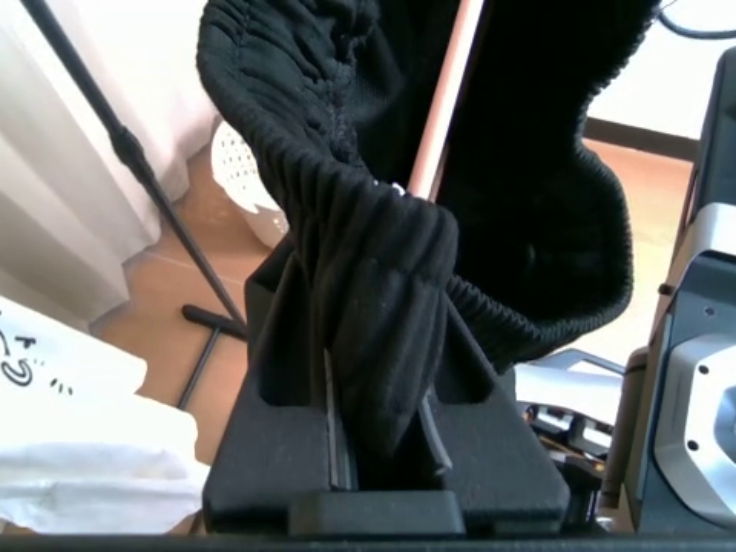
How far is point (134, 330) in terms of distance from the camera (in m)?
1.388

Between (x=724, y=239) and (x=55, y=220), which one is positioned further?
(x=55, y=220)

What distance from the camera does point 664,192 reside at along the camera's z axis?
63.11 inches

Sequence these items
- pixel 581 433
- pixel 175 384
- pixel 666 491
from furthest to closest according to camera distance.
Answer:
pixel 175 384 > pixel 581 433 > pixel 666 491

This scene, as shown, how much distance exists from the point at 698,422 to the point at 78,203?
1.259m

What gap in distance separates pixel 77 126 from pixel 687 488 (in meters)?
1.198

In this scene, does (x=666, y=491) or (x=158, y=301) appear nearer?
(x=666, y=491)

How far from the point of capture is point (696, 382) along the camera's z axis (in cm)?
41.8

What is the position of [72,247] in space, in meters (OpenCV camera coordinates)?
(-0.736, -0.071, 1.171)

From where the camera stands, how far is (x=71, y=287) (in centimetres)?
121.8

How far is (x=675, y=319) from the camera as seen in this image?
45.3 cm

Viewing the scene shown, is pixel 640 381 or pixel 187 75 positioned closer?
pixel 640 381

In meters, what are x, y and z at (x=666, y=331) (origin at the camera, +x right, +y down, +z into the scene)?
(0.252, 0.048, 0.449)

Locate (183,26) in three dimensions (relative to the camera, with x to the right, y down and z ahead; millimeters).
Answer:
(-500, -675, 1297)

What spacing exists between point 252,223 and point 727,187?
1054 millimetres

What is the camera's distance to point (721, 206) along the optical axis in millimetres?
470

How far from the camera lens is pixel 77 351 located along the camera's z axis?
0.701 meters

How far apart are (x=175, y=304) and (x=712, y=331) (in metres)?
1.296

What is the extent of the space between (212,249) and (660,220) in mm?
1343

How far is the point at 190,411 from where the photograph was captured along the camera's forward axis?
129.5 cm

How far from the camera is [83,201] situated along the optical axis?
3.840ft

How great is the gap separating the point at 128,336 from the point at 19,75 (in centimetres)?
75.5

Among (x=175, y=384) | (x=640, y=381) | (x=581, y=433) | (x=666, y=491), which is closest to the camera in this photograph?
(x=666, y=491)
